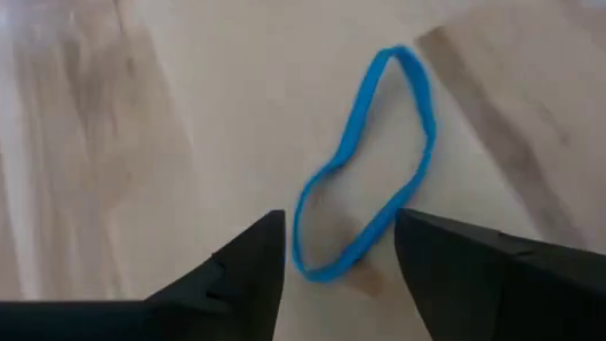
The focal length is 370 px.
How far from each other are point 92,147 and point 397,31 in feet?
0.422

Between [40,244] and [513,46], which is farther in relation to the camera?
[40,244]

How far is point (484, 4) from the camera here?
119 millimetres

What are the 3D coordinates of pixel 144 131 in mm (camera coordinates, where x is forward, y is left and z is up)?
(147, 63, 16)

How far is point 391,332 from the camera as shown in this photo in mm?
107

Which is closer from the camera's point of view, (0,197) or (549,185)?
(549,185)

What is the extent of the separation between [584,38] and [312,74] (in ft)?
0.277

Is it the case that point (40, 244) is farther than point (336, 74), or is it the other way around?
point (40, 244)

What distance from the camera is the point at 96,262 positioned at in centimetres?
14.1

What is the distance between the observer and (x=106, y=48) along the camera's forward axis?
0.162 metres

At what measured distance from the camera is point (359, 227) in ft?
0.380

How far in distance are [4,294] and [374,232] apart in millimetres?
150

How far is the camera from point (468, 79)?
0.380 feet

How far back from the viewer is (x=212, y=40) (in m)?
0.147

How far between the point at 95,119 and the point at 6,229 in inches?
2.37

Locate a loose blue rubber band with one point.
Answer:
(366, 169)

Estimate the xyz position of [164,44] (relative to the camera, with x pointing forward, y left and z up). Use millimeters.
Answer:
(153, 58, 53)

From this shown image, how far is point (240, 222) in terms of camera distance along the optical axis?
5.01 inches
